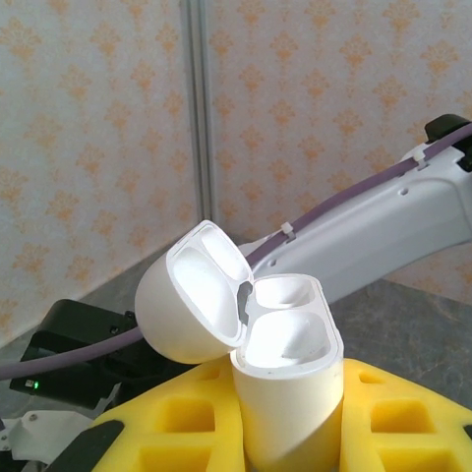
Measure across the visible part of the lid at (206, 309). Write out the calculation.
Real size ≈ 2.0 cm
Endpoints: (160, 257), (238, 345)
Apparent size = √((238 - 160)² + (345 - 257)²) = 118 px
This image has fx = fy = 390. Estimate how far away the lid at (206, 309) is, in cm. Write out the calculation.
Depth = focal length · real size / apparent size = 390 · 2.0 / 118 = 6.6 cm
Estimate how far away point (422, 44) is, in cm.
62.1
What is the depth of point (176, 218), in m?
0.903
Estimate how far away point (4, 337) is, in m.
0.597
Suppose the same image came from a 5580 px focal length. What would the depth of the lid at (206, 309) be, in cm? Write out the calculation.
Depth = focal length · real size / apparent size = 5580 · 2.0 / 118 = 94.6 cm
